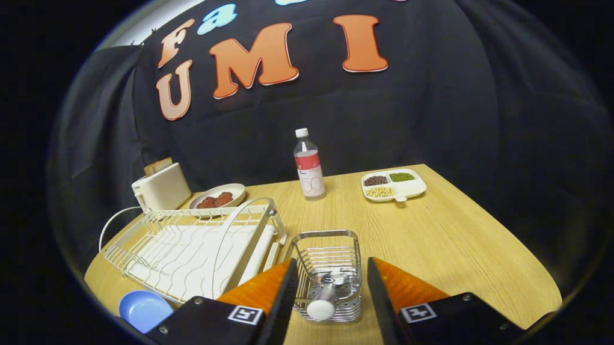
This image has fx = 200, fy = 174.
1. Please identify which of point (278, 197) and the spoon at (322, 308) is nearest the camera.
the spoon at (322, 308)
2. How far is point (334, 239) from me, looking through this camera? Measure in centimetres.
30.6cm
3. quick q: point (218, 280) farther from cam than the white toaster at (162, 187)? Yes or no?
no
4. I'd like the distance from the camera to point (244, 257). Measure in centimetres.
19.0cm
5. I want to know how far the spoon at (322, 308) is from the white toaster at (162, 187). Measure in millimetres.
656mm
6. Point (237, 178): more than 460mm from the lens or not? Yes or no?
yes
